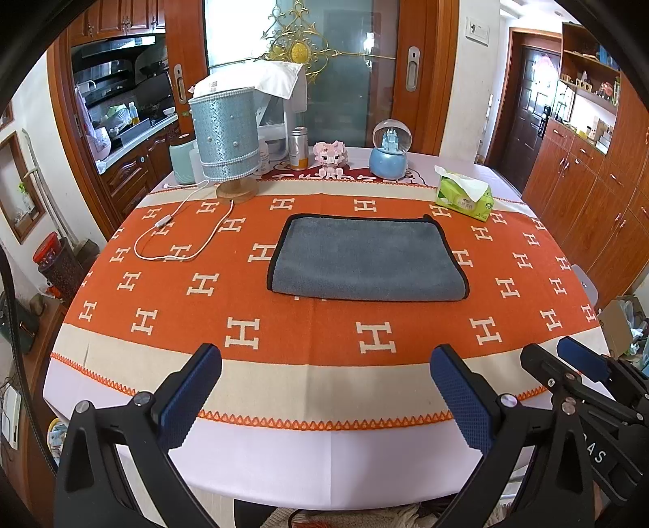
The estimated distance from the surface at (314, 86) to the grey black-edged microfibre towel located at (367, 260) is 63.9 cm.
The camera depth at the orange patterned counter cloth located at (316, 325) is 32.1 cm.
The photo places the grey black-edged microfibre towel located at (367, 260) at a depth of 38.5 cm.
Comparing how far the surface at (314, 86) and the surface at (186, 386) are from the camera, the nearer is the surface at (186, 386).
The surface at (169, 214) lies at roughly 50.2 cm from the camera.
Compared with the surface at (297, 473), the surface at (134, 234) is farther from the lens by 25.6 cm.
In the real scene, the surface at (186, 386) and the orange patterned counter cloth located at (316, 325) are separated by 24.9 cm, point to point.
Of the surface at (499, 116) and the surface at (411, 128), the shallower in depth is the surface at (411, 128).
